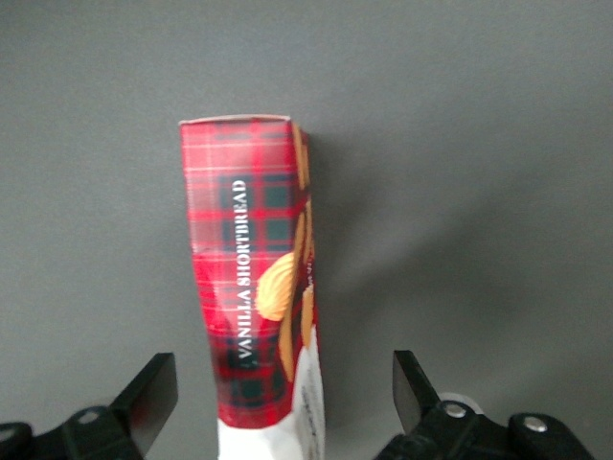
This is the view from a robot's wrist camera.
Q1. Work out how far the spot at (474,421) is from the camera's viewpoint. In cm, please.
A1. 9.9 centimeters.

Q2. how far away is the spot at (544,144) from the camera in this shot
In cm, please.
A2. 22.6 centimeters.

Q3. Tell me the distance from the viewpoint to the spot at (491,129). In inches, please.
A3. 8.9 inches.

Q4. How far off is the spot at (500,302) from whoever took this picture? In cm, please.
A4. 24.4 centimeters.

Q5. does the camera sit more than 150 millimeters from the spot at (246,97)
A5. Yes.

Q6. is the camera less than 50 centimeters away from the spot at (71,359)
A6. Yes.

